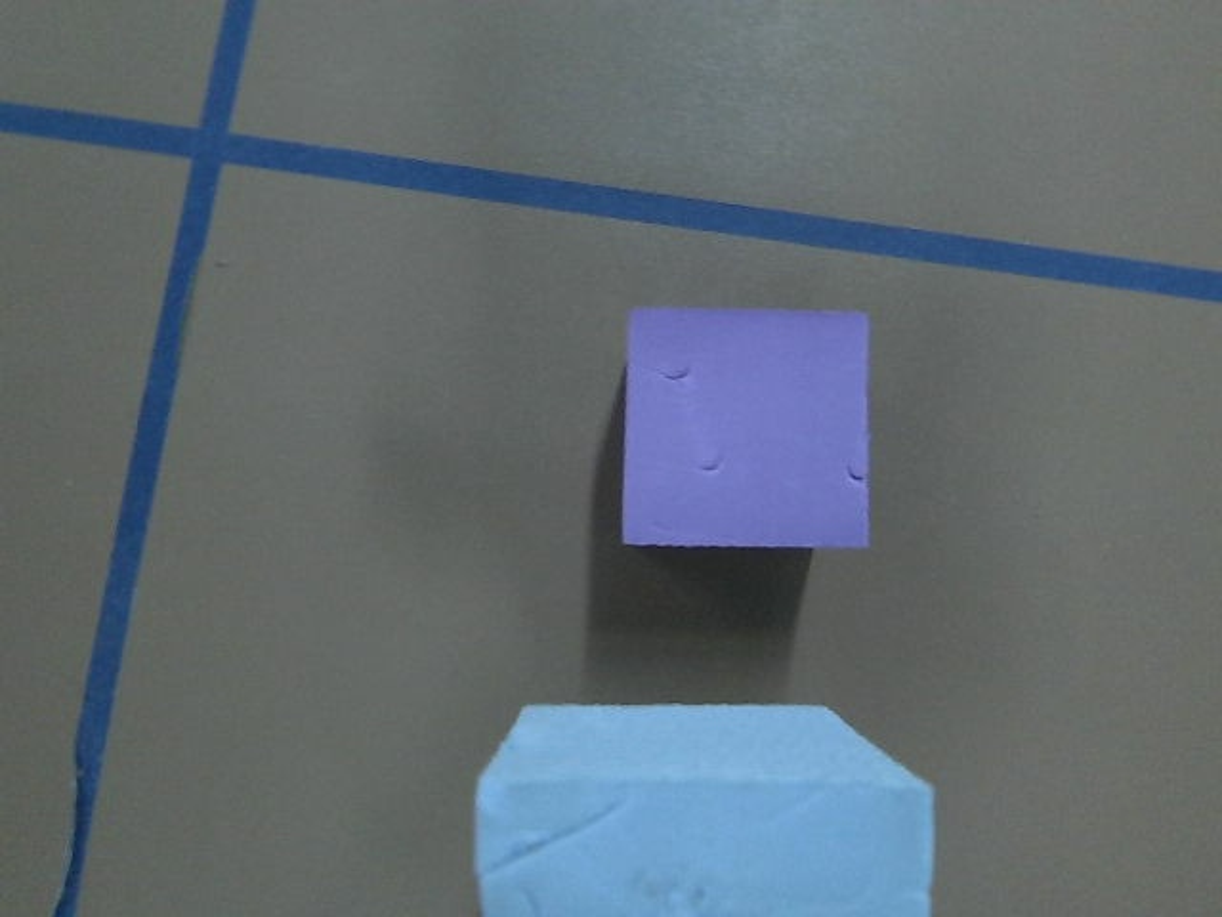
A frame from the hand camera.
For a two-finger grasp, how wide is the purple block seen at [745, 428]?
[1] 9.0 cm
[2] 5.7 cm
[2]
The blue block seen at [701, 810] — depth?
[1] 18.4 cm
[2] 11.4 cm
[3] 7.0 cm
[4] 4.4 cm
[2]
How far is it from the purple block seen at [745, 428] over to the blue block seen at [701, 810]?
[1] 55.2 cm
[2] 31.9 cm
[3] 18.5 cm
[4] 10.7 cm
[4]
